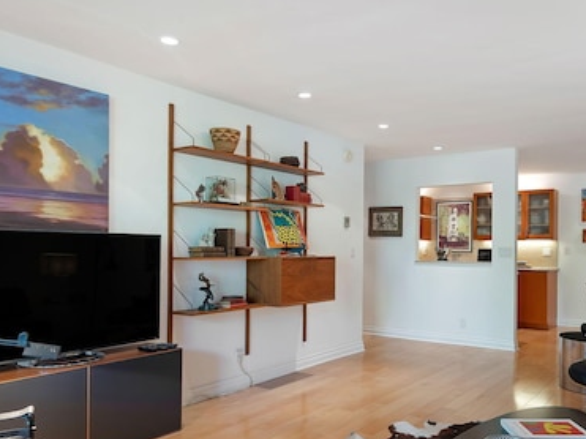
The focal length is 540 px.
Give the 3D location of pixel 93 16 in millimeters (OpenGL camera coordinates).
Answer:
(-1026, 1053, -3024)

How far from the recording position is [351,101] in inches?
174

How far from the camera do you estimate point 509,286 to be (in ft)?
20.1

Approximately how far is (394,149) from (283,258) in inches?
103

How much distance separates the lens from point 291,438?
3315 mm

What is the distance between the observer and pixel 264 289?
181 inches

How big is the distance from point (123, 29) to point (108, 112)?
736 millimetres

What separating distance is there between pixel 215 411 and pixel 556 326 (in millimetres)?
6310

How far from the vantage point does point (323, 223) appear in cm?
559

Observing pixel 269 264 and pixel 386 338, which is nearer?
pixel 269 264

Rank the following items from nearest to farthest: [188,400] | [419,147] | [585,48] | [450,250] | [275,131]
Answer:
[585,48] < [188,400] < [275,131] < [419,147] < [450,250]

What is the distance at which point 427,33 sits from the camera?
9.75 ft

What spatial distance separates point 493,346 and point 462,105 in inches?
128

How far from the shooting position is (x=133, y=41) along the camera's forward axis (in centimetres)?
335

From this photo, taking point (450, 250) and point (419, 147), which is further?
point (450, 250)

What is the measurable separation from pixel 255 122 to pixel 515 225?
330 centimetres

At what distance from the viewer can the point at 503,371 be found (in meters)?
4.99

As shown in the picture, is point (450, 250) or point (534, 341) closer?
point (534, 341)

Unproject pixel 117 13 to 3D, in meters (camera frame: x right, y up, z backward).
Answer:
(-0.89, 1.05, -2.97)

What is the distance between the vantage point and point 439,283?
22.0 ft

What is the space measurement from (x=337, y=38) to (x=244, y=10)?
570 mm

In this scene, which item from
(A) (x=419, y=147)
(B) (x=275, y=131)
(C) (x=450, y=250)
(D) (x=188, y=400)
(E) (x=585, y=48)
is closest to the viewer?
(E) (x=585, y=48)

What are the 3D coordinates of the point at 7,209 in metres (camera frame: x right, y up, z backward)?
(-1.60, 0.05, -3.23)
